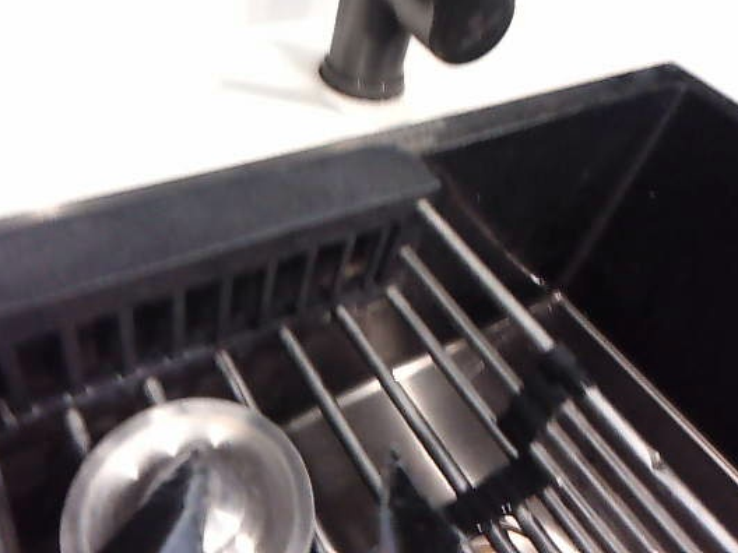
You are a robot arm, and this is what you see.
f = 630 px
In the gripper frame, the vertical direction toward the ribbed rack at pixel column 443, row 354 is down.
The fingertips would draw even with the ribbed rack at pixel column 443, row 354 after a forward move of 174 millimeters.
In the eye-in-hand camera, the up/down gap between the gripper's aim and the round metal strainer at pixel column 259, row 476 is 121 millimeters down.
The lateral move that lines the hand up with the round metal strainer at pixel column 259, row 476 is 28 millimeters to the left.
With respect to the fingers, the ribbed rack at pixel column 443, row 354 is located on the right.
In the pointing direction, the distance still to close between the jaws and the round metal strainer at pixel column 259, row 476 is 97 millimeters.
